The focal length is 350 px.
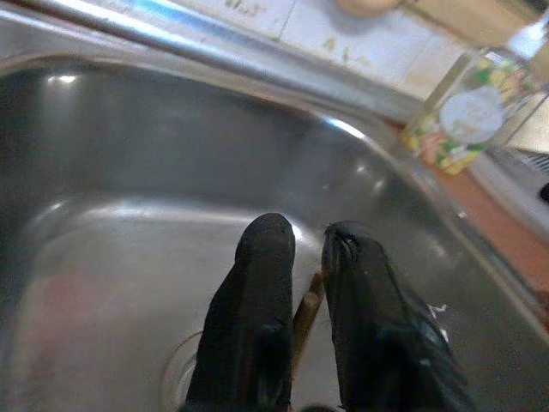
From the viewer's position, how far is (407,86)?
443 mm

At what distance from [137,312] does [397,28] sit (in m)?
0.40

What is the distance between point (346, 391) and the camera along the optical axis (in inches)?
2.78

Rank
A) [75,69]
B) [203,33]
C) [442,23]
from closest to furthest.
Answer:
[75,69], [203,33], [442,23]

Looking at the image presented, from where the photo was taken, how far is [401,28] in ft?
1.27

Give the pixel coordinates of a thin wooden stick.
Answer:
(304, 318)

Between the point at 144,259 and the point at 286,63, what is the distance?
0.25 m

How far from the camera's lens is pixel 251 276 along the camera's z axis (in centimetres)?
6.9

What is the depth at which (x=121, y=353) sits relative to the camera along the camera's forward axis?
0.27 metres

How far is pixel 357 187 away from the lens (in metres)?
0.36

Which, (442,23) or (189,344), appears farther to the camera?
(442,23)

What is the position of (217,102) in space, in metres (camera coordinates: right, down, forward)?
(-0.050, -0.091, 0.291)

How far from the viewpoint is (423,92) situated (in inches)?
17.87

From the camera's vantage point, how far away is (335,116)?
34.8 centimetres

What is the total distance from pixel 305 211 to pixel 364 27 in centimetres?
21.2

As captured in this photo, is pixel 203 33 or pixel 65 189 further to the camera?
pixel 203 33

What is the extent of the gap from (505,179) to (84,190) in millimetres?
470

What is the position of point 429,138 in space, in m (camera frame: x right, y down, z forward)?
(0.166, -0.078, 0.372)
